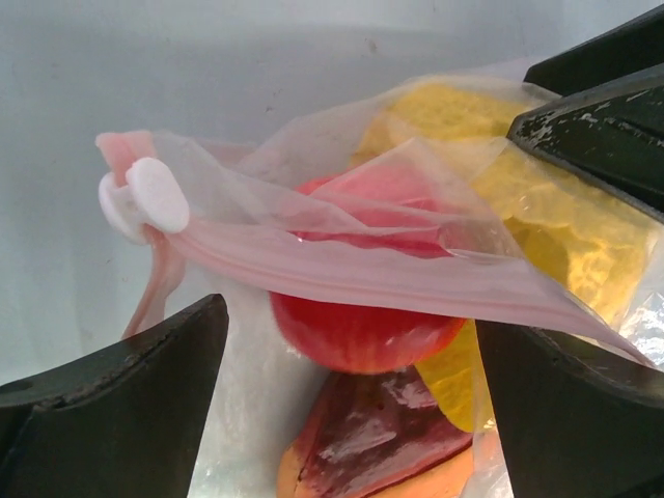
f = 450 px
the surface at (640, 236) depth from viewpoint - 15.2 cm
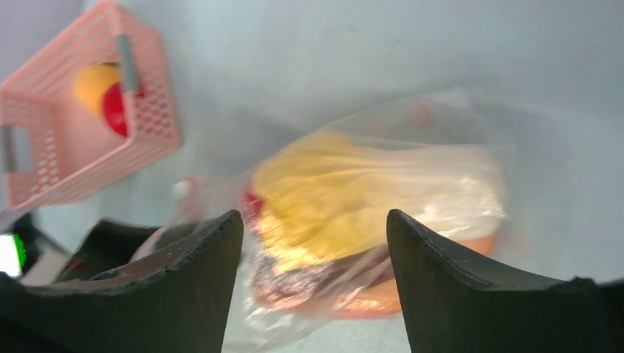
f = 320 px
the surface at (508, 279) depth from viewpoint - 6.6 cm
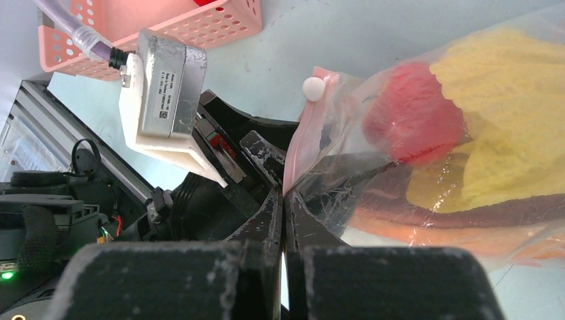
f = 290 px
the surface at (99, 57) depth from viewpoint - 14.1 cm
